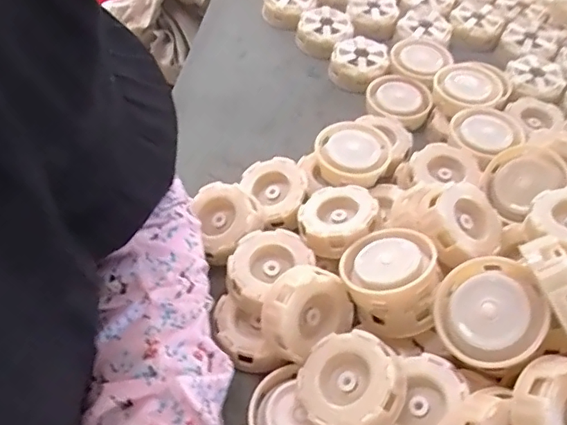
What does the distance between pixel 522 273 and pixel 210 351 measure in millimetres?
187

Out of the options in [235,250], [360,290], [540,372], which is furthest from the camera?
[235,250]

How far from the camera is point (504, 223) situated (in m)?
0.399

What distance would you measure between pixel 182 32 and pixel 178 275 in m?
0.539

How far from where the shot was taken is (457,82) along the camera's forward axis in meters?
0.499

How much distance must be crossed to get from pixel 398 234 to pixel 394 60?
23.5cm

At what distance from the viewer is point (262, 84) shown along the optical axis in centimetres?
55.9

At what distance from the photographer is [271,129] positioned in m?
0.506

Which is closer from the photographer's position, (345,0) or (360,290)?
(360,290)

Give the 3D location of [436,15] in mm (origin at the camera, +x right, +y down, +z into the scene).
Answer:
(168, -216, 586)

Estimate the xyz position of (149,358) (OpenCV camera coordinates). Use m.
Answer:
(-0.068, 0.075, 0.281)

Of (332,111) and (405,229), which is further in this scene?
(332,111)

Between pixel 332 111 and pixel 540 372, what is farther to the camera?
pixel 332 111

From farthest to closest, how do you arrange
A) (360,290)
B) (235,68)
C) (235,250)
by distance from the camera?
(235,68) → (235,250) → (360,290)

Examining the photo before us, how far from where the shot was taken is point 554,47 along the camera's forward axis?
0.562m

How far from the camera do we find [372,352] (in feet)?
1.028

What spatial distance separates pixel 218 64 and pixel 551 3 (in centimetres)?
38.3

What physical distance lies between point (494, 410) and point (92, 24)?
0.868ft

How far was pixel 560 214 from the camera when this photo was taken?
36.3cm

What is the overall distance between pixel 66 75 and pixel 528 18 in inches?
21.16

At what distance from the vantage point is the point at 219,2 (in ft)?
2.073

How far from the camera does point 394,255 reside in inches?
13.77

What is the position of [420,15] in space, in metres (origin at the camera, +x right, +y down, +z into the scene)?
(0.154, -0.222, 0.603)
